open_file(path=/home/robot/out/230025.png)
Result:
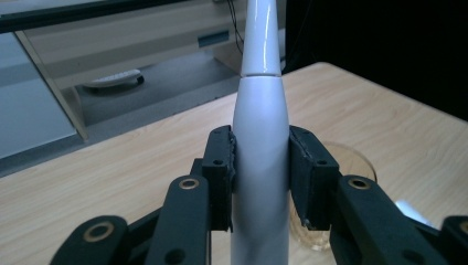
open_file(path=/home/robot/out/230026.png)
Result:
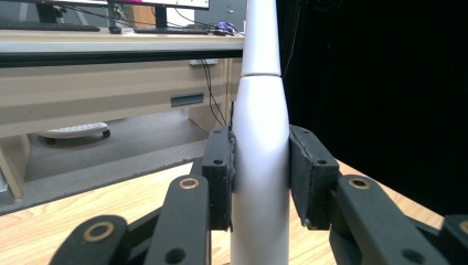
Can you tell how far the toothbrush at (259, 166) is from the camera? 0.094 metres
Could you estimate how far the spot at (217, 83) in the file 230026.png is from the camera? 1.449 metres
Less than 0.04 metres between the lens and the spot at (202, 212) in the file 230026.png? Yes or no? no
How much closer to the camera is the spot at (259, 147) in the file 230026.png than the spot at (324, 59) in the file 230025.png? 1.337 metres
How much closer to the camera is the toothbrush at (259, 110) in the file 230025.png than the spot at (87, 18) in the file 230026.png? 1.430 metres
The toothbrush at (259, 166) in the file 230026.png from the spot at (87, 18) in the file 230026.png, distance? 1.870 metres
